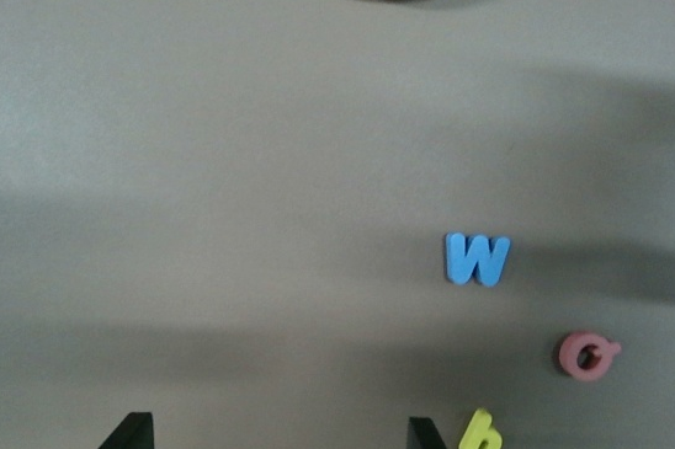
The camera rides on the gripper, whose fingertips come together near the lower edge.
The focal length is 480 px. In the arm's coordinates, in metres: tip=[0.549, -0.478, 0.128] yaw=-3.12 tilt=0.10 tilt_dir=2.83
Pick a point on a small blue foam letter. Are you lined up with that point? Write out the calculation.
Small blue foam letter: pixel (480, 257)
Where the gripper would land: (273, 336)
Offset right in the image ≈ 0.130 m
Offset up in the image ≈ 0.047 m
Image right, in the arm's axes = (cos(yaw), sin(yaw)) = (cos(-3.12), sin(-3.12)) = (-1.000, -0.022)
Image up, in the arm's axes = (-sin(yaw), cos(yaw)) = (0.022, -1.000)
Move = offset right × image right + offset up × image up = 0.130 × (-1.000, -0.022) + 0.047 × (0.022, -1.000) = (-0.129, -0.050) m
New position = tip + move = (0.549, -0.478) + (-0.129, -0.050) = (0.420, -0.528) m
Distance to move = √((-0.129)² + (-0.050)²) = 0.138 m
Lined up (within 0.02 m)? 0.138 ≥ 0.02, so no
